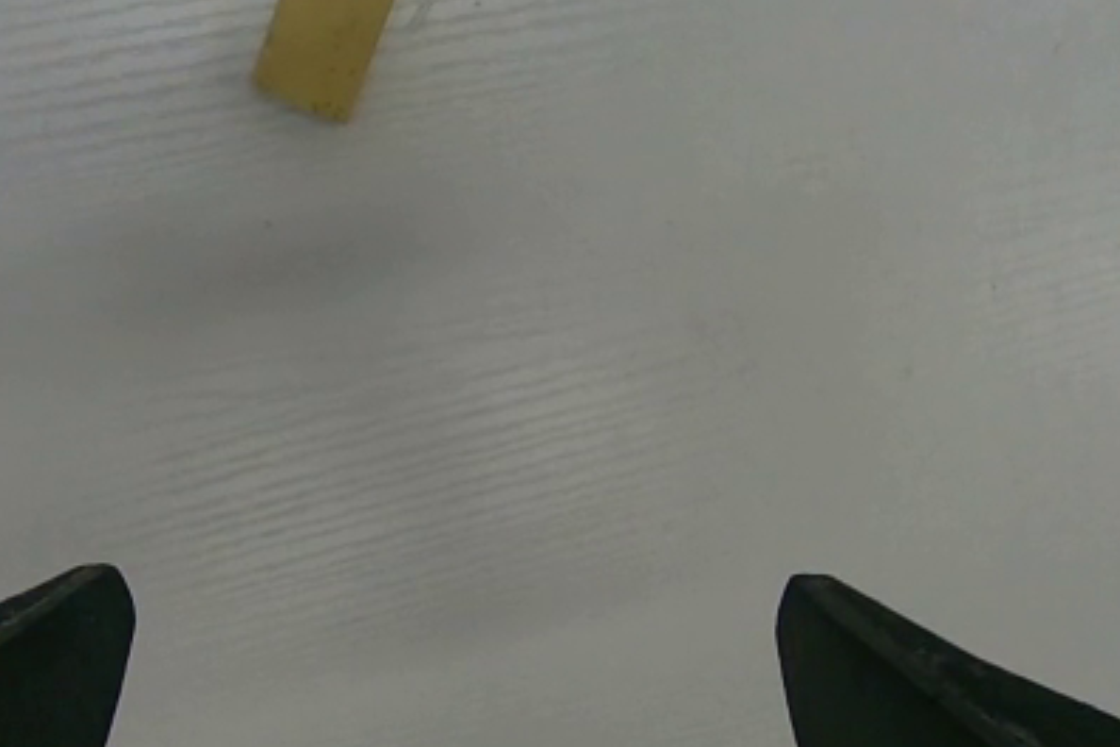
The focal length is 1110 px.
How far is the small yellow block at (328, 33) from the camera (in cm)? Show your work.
Physical size ~ 2.1 cm
Opposite edges: (275, 13), (373, 50)
Size in pixels = sqrt((373 - 275)**2 + (50 - 13)**2) = 105 px
Distance = focal length * physical size / size in pixels = 1110 * 2.1 / 105 = 22.2 cm
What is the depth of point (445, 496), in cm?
28.0
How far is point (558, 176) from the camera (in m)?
0.259
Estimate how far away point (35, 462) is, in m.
0.260
